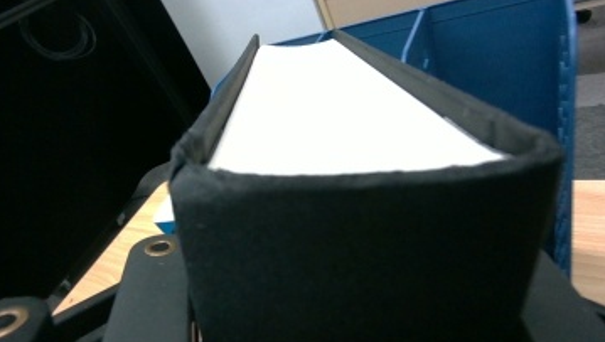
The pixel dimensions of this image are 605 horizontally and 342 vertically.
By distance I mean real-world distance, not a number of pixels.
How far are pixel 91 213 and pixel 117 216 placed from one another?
147 millimetres

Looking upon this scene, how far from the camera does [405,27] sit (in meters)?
0.29

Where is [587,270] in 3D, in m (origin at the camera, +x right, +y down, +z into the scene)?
(0.268, 0.094, 0.363)

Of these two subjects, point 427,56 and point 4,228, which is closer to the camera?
point 427,56

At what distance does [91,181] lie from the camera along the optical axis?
159.1cm

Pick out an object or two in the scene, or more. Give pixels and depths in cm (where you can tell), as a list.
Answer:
- blue file rack (506, 51): 27.1 cm
- black book (363, 211)

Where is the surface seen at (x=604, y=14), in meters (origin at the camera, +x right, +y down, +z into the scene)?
(1.318, -0.688, 1.661)

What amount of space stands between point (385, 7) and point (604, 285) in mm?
1247

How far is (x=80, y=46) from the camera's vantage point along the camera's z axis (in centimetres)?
143.4

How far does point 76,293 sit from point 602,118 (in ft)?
5.26

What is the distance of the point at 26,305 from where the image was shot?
0.06 metres

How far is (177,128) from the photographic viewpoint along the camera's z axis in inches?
70.14

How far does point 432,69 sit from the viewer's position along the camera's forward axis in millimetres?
283

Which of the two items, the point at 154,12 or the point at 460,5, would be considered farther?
the point at 154,12

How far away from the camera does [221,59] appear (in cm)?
177.5

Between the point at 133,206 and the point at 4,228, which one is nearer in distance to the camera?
the point at 4,228

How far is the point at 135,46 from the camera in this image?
149.1 cm

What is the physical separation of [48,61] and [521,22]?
5.301 feet
